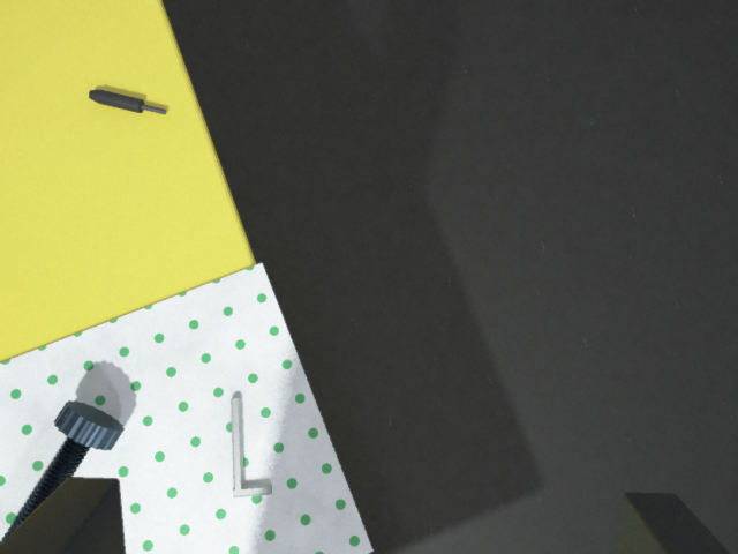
the bolt at pixel (81, 436) z distance from camera (inches) = 13.4
the hex key at pixel (239, 457) z distance from camera (inches) = 14.6
the plug at pixel (122, 102) z distance from camera (inches) = 16.1
